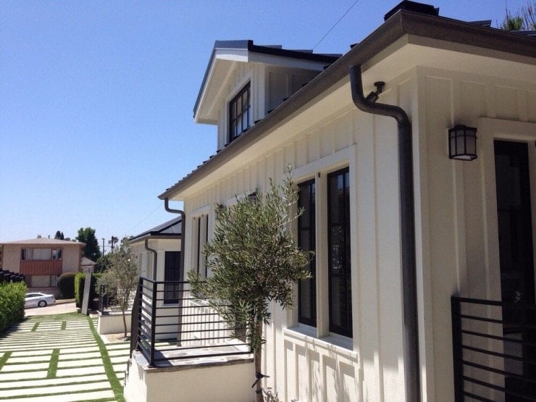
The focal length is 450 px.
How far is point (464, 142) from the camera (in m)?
3.26
